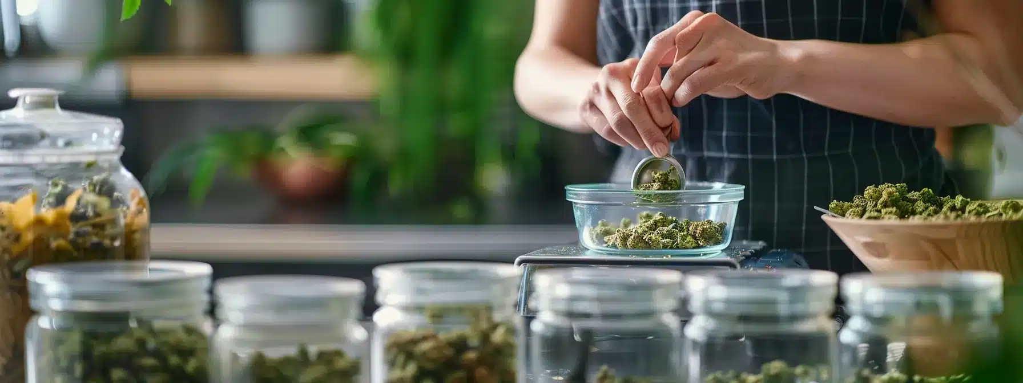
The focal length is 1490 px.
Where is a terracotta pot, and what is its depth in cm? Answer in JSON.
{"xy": [303, 179], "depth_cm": 204.3}
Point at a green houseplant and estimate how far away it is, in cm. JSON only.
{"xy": [269, 157], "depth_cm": 204.8}
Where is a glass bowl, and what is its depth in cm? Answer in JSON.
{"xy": [639, 204], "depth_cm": 125.1}
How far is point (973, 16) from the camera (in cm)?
133.2
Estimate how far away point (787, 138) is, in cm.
141.4
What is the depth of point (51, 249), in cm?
107.8
